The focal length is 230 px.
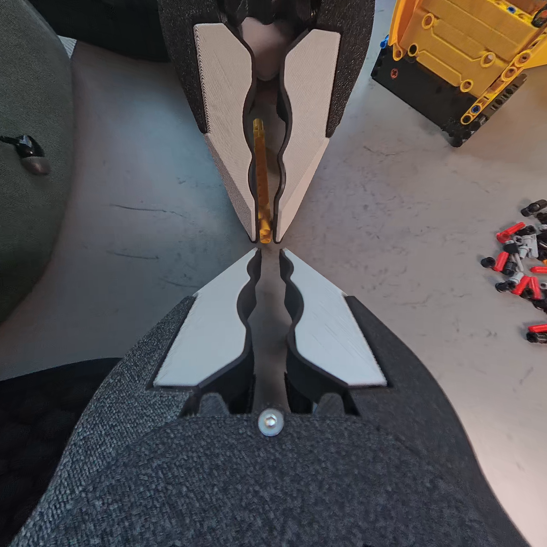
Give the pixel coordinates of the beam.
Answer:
(261, 177)

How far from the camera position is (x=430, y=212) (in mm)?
179

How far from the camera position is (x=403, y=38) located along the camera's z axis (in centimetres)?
17.2

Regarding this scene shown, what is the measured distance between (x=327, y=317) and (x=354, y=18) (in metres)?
0.13

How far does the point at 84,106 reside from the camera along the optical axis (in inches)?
7.65

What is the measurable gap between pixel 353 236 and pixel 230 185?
0.315ft

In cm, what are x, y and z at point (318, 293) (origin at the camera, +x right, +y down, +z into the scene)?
(1.9, 0.9, 9.7)

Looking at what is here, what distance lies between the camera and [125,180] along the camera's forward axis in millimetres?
177

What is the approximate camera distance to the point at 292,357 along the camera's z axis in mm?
73

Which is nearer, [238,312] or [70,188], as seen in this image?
[238,312]

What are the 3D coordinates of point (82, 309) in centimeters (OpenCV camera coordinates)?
(-12.6, 2.3, 15.1)

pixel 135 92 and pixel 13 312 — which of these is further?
pixel 135 92

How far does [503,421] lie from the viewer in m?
0.14

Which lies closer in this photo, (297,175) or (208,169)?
(297,175)

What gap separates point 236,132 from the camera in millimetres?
117

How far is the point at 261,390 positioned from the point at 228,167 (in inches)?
5.19

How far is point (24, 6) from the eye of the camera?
6.26 inches

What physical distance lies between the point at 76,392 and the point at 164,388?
99 millimetres
